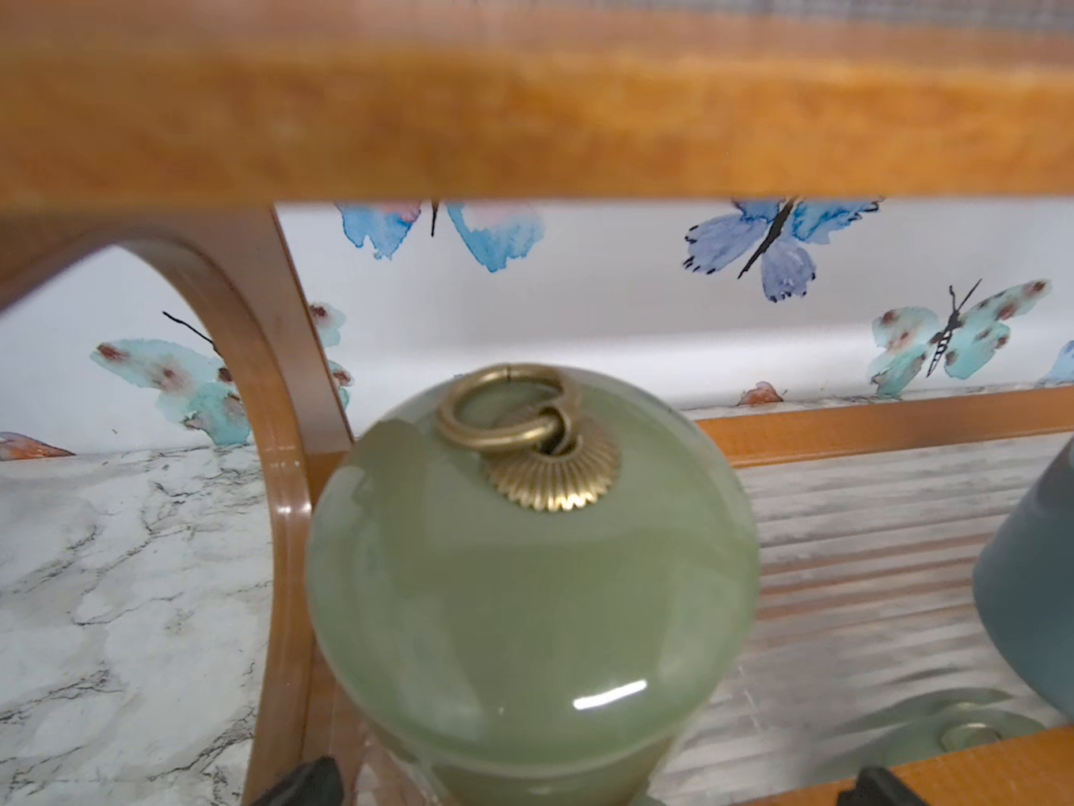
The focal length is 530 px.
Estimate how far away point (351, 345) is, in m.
0.356
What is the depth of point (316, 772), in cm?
8.9
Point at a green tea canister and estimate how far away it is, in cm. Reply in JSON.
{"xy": [531, 593], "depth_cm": 7.4}
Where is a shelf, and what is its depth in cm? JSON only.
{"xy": [557, 105], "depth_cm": 3.6}
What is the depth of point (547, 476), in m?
0.079
